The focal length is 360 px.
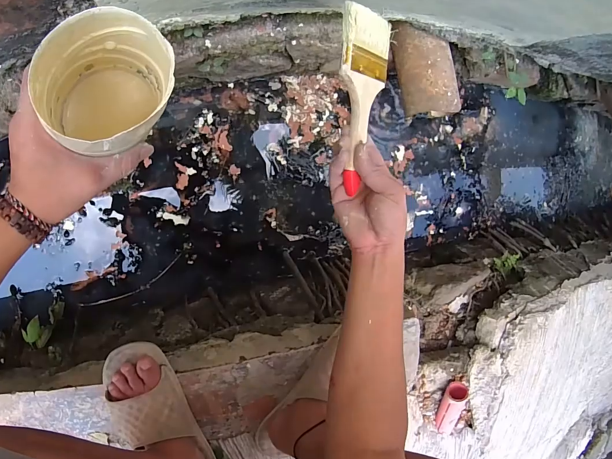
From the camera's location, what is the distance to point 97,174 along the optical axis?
21.4 cm

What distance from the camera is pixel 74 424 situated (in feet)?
1.34

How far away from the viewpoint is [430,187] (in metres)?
0.84

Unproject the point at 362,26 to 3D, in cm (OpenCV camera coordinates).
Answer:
(6.4, -19.4, 30.1)

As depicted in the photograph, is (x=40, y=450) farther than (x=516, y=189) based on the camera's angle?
No

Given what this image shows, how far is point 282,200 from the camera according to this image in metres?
0.74

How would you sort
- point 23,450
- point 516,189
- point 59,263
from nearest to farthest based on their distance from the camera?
point 23,450
point 59,263
point 516,189

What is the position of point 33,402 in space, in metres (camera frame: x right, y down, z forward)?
(-0.411, 0.263, 0.381)

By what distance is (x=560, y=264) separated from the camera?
765 mm

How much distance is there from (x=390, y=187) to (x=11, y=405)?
62.4 centimetres

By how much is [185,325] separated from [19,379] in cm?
31.9

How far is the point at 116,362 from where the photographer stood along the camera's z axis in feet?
1.35

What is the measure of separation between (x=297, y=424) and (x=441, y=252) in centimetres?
55.0

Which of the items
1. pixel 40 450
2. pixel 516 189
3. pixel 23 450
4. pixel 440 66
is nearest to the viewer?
pixel 23 450

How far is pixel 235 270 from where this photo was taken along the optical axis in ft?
2.39

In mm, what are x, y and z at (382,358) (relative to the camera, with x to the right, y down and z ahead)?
(78, 120, 322)

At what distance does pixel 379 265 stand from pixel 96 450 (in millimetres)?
343

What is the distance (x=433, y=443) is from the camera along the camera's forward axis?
624mm

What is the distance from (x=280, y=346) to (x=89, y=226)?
0.44 metres

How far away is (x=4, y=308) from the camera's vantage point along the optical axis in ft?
1.87

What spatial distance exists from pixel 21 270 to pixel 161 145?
408 mm

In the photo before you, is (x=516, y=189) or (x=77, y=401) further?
(x=516, y=189)

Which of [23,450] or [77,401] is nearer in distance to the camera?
[23,450]
